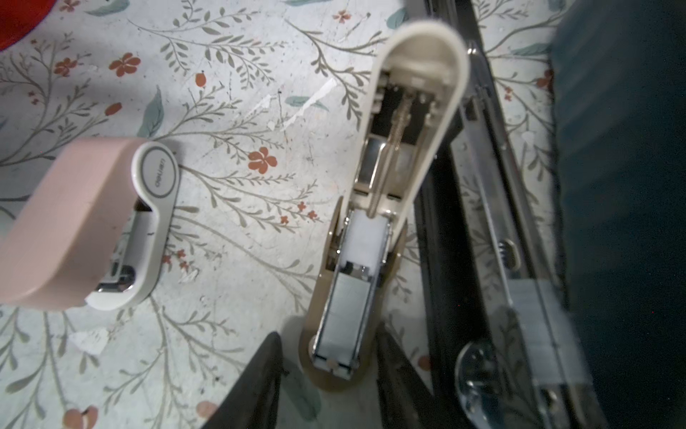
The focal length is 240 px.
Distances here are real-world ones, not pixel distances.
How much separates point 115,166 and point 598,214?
17.7 cm

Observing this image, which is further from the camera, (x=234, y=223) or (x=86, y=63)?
(x=86, y=63)

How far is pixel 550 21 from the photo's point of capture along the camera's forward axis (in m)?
0.145

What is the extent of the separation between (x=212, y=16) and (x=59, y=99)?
0.098 metres

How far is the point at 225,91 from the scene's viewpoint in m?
0.135

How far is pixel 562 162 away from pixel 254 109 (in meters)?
0.152

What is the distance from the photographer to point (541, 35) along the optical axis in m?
0.142

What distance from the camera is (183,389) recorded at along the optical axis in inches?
3.71

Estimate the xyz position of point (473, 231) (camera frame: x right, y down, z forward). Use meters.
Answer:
(0.052, 0.008, 0.088)

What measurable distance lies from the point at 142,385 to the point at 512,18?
0.259 m

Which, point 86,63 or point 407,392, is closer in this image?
point 407,392

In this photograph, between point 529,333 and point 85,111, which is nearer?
point 529,333

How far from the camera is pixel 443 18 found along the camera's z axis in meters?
0.112

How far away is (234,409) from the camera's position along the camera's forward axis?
0.197ft

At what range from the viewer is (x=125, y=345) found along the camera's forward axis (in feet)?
0.326

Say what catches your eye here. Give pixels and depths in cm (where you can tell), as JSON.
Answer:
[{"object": "small beige stapler", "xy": [415, 111]}, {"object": "pink stapler", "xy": [74, 222], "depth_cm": 7.6}]

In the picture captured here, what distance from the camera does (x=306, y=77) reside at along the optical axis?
137 millimetres

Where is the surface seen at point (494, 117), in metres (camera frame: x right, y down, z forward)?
(0.064, -0.034, 0.094)
